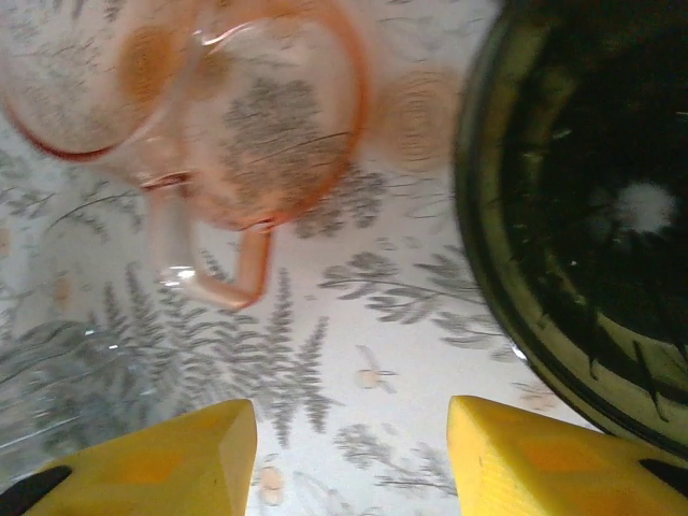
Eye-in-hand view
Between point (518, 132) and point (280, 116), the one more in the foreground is point (518, 132).
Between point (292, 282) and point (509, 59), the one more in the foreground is point (509, 59).
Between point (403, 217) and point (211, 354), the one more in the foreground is point (403, 217).
